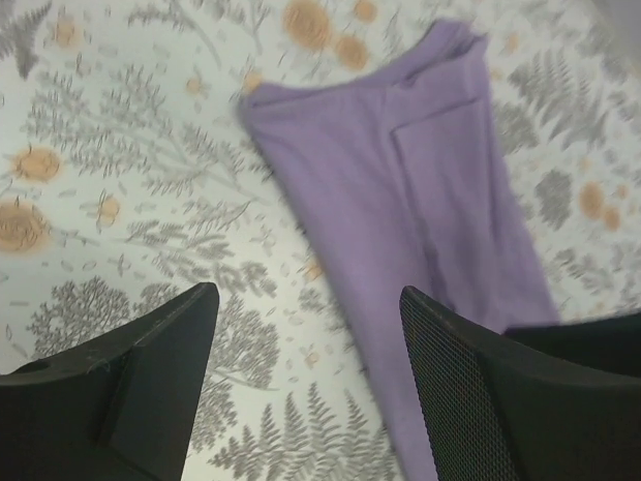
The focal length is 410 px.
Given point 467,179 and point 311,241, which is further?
point 467,179

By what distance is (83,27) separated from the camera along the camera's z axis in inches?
9.54

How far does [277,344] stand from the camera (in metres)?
0.291

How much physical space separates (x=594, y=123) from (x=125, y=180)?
480mm

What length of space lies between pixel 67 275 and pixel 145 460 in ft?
0.622

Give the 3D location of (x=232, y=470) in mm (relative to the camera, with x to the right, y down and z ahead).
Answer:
(-61, 159, 276)

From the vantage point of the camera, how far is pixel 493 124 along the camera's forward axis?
35.9 cm

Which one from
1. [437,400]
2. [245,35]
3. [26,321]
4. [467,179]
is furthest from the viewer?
[467,179]

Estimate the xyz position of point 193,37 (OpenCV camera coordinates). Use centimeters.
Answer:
(-8.5, -13.6, 27.0)

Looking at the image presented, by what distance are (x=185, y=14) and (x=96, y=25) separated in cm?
5.6

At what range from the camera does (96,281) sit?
0.243 metres

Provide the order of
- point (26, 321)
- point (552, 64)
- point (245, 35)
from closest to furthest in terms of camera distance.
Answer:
point (26, 321) < point (245, 35) < point (552, 64)

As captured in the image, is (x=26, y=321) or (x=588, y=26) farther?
(x=588, y=26)

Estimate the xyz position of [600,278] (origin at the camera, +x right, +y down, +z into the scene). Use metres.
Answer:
(0.310, 0.042, 0.452)

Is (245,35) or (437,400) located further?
(245,35)

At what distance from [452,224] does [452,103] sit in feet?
0.355

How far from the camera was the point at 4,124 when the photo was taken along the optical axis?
0.225 meters

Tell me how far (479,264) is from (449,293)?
3.6 centimetres

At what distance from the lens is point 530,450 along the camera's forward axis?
6.2 cm

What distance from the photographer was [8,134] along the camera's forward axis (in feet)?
0.739

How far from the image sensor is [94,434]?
0.066 meters

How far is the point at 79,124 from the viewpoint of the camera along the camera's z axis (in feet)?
0.789

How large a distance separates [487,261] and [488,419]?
30.5 cm
